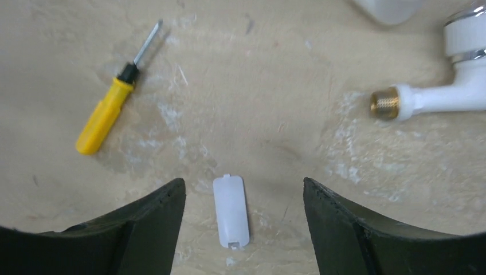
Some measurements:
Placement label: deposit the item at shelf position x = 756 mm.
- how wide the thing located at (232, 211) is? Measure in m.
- 0.029 m
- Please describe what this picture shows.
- Two dark gripper fingers are seen above a worn, marked surface on which lie a yellow-handled screwdriver, a small white oblong object and a white fitting with a brass-coloured threaded end.
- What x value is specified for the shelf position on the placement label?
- 756 mm
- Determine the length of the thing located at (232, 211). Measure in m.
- 0.064 m
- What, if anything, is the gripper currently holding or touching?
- Nothing appears to be held.
